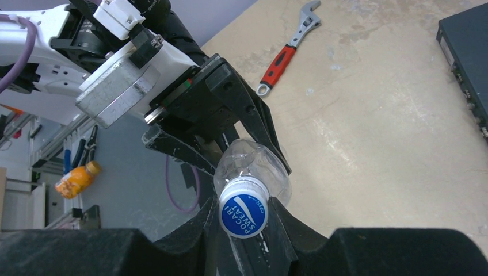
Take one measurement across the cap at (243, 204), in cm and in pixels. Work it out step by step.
True size ≈ 3.0 cm
Edge pixels: (241, 238), (245, 176)
Apparent size = √((245 − 241)² + (238 − 176)²) = 62 px
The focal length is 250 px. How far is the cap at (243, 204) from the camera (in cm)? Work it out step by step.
Distance = focal length × true size / apparent size = 250 × 3.0 / 62 = 12.1 cm
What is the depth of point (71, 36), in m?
0.279
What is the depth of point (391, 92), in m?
0.441
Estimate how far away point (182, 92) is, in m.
0.191
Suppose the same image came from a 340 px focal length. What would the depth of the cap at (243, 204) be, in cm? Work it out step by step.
Distance = focal length × true size / apparent size = 340 × 3.0 / 62 = 16.5 cm
